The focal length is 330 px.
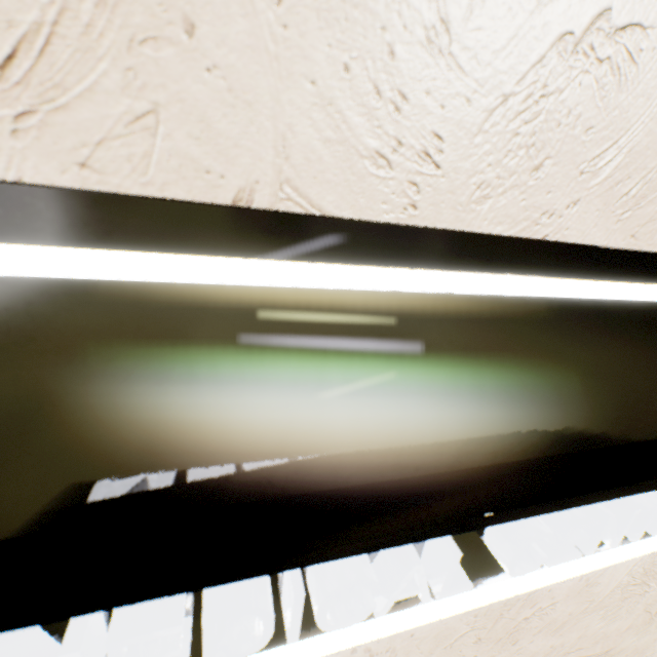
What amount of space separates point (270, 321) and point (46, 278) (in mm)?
184

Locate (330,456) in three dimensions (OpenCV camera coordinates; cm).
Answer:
(0, 17, 42)

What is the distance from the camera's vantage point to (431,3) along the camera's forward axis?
0.31 m

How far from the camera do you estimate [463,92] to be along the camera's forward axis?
0.35 metres

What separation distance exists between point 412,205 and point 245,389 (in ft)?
0.93

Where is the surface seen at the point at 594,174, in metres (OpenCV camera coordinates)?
(0.36, -0.21, 0.44)

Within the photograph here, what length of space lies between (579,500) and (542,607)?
760 mm

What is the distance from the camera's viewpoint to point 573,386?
515 mm

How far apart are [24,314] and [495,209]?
504mm

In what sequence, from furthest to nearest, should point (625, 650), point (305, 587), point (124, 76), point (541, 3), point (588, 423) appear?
point (625, 650) → point (588, 423) → point (305, 587) → point (541, 3) → point (124, 76)

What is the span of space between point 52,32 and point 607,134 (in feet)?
1.95

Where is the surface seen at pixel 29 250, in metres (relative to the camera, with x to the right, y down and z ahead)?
(-0.22, -0.06, 0.24)

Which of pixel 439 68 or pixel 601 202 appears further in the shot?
pixel 601 202

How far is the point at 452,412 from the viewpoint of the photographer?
1.50 feet

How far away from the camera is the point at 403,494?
1.49 feet

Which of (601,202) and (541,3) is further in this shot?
(601,202)

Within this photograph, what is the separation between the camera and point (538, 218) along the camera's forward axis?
0.44 meters

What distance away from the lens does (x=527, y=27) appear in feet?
1.13

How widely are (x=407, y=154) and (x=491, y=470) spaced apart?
475 millimetres

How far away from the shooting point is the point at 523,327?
44cm

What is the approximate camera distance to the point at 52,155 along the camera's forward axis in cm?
28

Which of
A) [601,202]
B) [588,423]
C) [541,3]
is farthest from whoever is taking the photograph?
[588,423]

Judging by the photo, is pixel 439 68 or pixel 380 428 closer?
pixel 439 68
